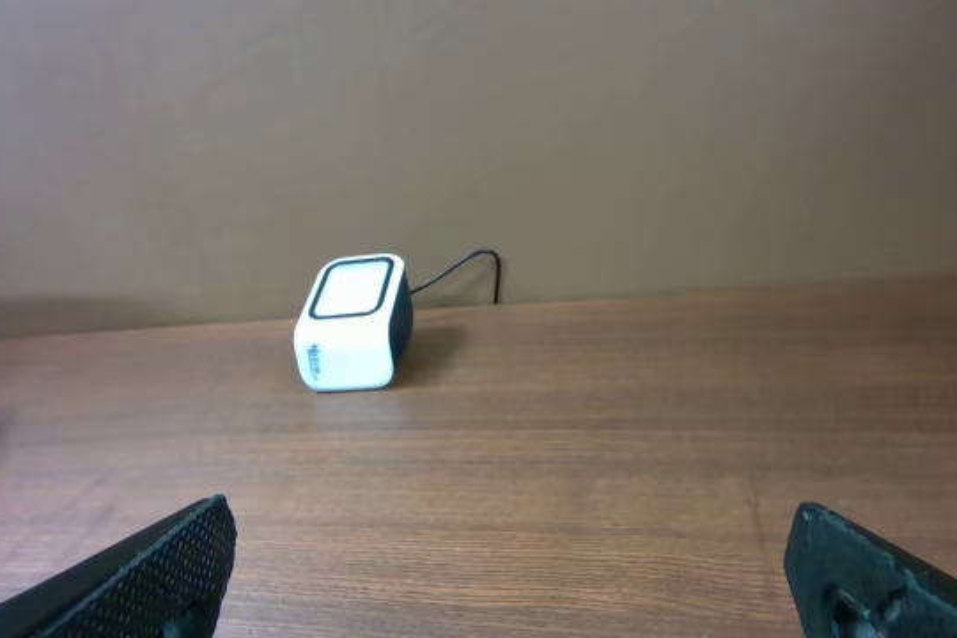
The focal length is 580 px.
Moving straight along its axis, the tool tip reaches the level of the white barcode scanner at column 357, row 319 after 38.4 centimeters.
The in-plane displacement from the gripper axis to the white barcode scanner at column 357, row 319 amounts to 13.7 centimeters to the left and 14.0 centimeters down.
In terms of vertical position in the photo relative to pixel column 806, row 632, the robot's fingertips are further up.
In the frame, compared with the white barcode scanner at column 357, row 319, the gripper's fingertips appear lower.
